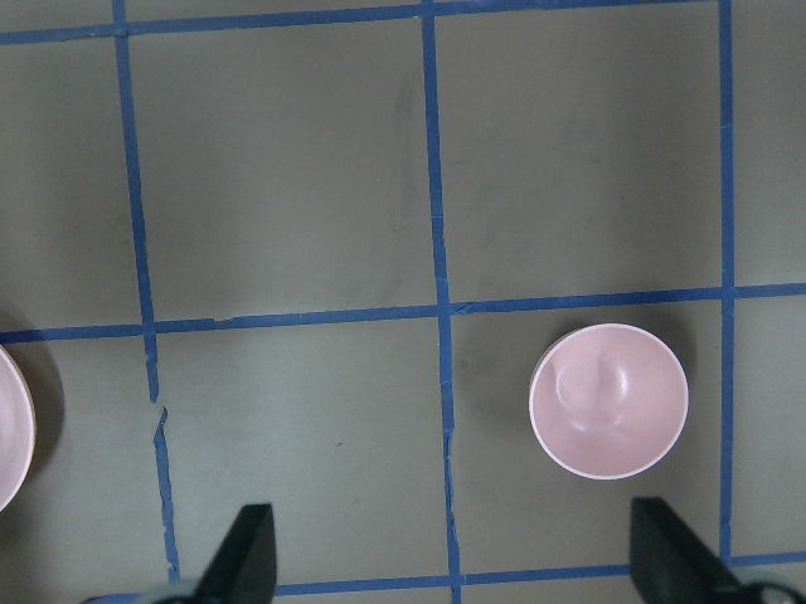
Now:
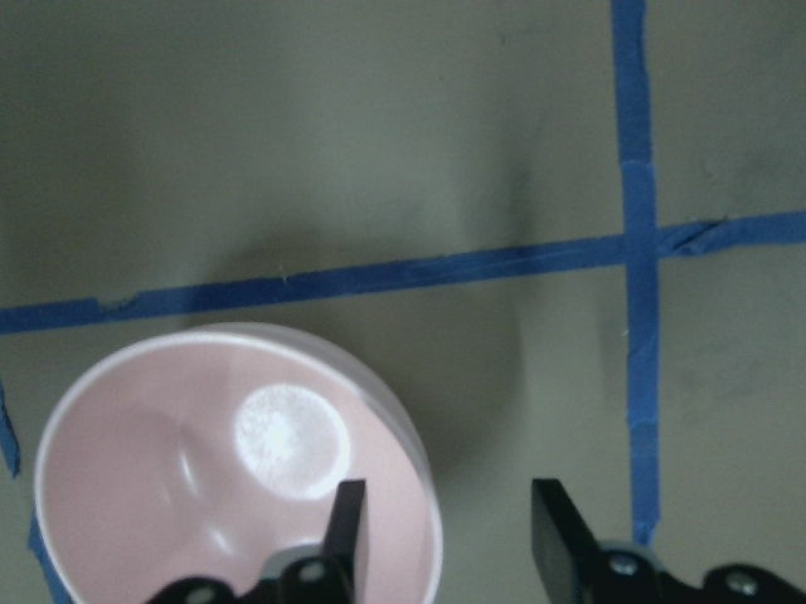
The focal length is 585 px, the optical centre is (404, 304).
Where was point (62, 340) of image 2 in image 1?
[193, 337]
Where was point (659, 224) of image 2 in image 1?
[450, 301]
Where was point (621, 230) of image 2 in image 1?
[436, 303]
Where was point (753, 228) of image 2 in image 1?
[484, 305]
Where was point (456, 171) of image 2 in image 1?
[374, 276]
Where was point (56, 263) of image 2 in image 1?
[197, 302]
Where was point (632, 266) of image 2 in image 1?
[440, 317]
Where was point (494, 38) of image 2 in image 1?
[390, 229]
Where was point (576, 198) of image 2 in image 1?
[419, 289]
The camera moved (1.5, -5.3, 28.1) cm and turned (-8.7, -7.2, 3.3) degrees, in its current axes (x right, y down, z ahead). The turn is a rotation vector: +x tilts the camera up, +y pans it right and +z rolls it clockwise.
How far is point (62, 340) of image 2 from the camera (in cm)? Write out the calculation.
Match in image 1: (193, 337)
Lens distortion: small
Without the rotation = (193, 337) rotated by (8.7, 7.2, -3.3) degrees = (272, 258)
Disparity in x = 272 - 62 = 210 px
Pixels from centre = 272 - 404 = -132 px
Depth = (focal length * move right - pixels from centre * move ahead) / disparity = (585 * 1.5 - (-132) * 28.1) / 210 = (877.5 - (-3709.2)) / 210 = 4586.7 / 210 = 21.8 cm
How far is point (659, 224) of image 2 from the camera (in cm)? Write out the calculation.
Match in image 1: (450, 301)
Lens distortion: small
Without the rotation = (450, 301) rotated by (8.7, 7.2, -3.3) degrees = (523, 206)
Disparity in x = 523 - 659 = -136 px
Pixels from centre = 523 - 404 = 119 px
Depth = (focal length * move right - pixels from centre * move ahead) / disparity = (585 * 1.5 - 119 * 28.1) / (-136) = (877.5 - 3343.9) / (-136) = -2466.4 / (-136) = 18.1 cm
